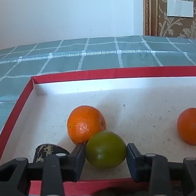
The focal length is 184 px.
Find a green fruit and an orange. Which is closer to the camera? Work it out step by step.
Green fruit: pixel (106, 154), depth: about 13.2 cm
Orange: pixel (86, 124), depth: about 17.0 cm
Depths: 13.2 < 17.0
Closer: green fruit
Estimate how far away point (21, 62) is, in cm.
44.0
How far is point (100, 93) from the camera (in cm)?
28.3
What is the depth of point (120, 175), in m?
0.162
